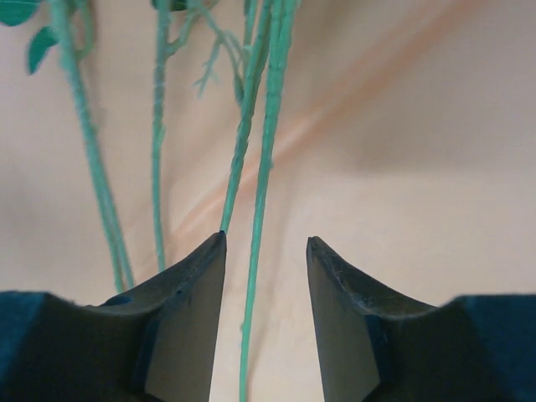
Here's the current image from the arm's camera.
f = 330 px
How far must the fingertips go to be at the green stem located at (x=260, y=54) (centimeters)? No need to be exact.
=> roughly 10cm
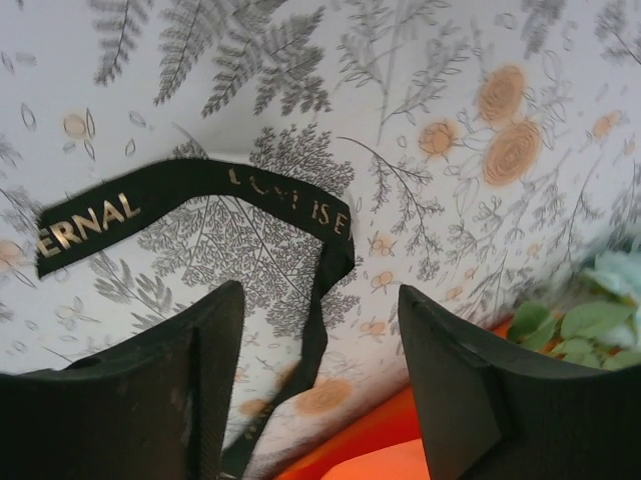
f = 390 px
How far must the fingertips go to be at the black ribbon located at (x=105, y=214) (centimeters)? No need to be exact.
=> roughly 9cm
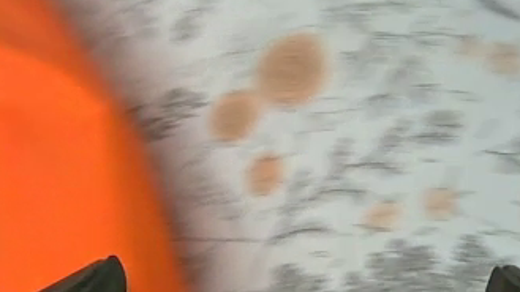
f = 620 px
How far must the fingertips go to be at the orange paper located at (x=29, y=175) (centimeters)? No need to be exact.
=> roughly 24cm
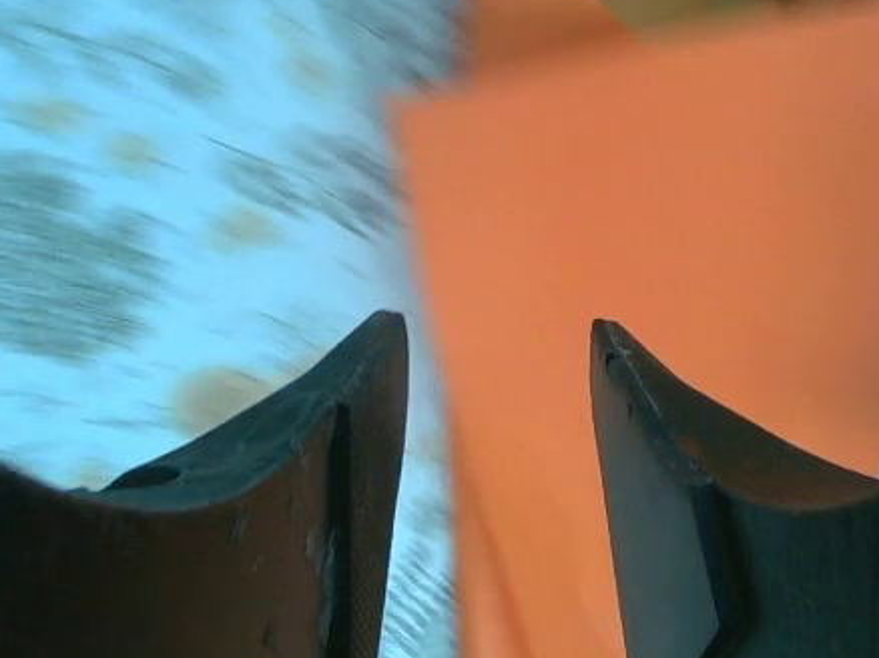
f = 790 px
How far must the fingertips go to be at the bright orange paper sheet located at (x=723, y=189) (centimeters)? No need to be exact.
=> roughly 20cm
